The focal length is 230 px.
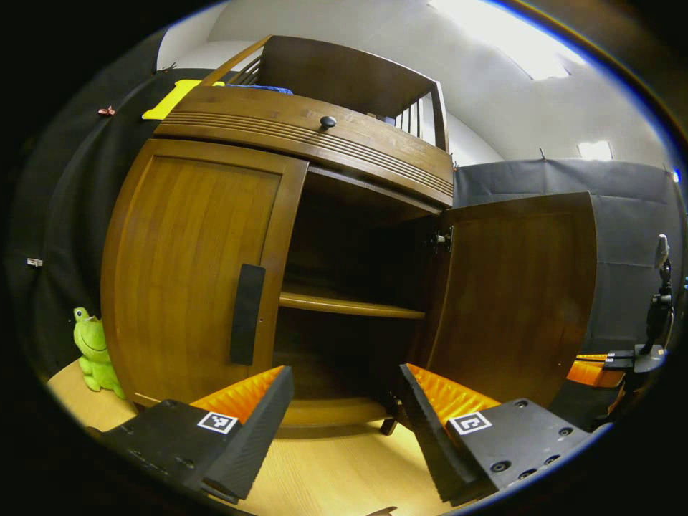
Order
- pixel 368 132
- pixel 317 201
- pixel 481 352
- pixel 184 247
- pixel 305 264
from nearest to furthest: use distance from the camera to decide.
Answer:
pixel 184 247 < pixel 481 352 < pixel 368 132 < pixel 317 201 < pixel 305 264

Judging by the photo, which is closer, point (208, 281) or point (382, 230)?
point (208, 281)

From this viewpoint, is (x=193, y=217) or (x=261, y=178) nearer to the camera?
(x=193, y=217)

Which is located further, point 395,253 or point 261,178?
point 395,253

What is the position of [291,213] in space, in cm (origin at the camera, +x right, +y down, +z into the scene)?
(-7.1, -6.7, 29.7)

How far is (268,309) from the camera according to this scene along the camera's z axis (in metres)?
0.286

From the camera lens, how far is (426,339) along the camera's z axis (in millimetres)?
369

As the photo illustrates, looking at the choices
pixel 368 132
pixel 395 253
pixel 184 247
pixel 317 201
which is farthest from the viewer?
pixel 395 253

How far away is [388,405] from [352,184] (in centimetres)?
50.4

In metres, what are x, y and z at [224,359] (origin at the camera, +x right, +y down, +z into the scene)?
(-0.167, 0.160, 0.260)

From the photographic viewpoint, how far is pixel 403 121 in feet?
2.303

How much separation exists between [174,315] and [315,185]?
0.319 metres

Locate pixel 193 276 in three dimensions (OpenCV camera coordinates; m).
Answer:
(-0.194, 0.026, 0.248)

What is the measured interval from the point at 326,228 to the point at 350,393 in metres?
0.494

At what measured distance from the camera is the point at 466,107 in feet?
5.346

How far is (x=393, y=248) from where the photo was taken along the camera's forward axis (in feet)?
1.807

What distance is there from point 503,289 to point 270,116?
0.456m

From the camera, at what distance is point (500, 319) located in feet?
0.863

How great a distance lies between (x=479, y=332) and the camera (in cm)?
28.8

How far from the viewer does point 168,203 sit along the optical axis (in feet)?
0.754

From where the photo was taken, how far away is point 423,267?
1.409 feet

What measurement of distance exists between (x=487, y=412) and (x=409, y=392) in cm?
5.6

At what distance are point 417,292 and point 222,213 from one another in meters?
0.372
